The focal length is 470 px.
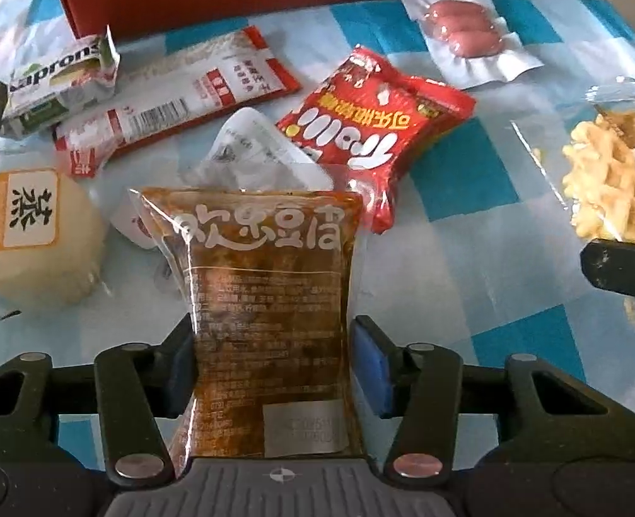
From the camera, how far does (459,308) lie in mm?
194

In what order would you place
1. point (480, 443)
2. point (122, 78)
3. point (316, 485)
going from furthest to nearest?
point (122, 78) → point (480, 443) → point (316, 485)

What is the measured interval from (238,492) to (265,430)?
7.3 centimetres

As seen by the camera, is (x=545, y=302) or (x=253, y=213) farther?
(x=545, y=302)

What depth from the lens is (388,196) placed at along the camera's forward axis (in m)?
0.197

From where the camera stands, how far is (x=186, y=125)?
0.726 feet

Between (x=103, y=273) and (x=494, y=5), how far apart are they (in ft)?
0.970

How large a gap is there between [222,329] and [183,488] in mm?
73

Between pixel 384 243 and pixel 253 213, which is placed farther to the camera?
pixel 384 243

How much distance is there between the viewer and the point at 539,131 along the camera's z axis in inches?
9.40

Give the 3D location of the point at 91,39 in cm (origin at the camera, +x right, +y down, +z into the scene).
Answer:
(-13.1, -12.7, 23.2)

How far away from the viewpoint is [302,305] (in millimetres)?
136

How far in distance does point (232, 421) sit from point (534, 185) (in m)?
0.186

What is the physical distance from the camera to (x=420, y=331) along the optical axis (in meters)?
0.189

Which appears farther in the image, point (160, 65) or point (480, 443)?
point (160, 65)

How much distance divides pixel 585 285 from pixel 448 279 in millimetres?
72

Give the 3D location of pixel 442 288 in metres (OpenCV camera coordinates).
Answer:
(0.054, 0.013, 0.198)

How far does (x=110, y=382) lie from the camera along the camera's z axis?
8.3 centimetres

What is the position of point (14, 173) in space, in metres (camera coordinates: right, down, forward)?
(-0.121, -0.032, 0.158)

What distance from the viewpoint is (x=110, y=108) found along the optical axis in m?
0.218

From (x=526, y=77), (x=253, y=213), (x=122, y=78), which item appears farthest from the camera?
(x=526, y=77)

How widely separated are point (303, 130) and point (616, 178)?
0.139 meters

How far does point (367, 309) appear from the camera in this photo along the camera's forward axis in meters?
0.192
